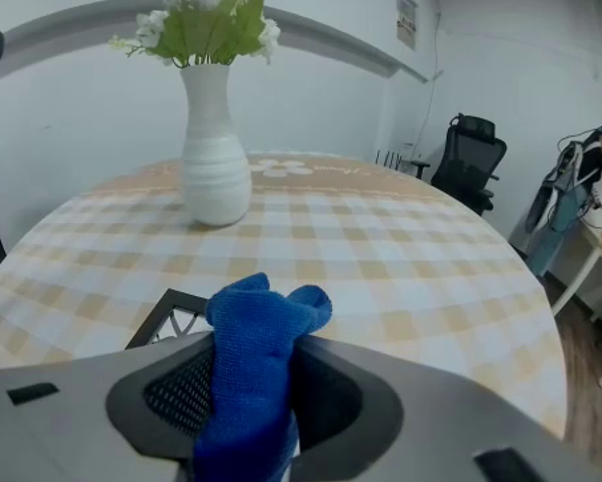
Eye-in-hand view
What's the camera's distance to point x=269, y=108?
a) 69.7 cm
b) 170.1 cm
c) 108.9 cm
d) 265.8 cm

c) 108.9 cm

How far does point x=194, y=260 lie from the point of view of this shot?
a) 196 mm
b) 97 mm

a) 196 mm

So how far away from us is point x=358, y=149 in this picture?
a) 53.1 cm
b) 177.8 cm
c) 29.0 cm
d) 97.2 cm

b) 177.8 cm

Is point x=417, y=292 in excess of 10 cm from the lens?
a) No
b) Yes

b) Yes

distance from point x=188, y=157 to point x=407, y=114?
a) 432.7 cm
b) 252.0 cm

b) 252.0 cm

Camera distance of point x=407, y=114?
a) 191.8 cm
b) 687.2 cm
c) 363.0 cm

a) 191.8 cm

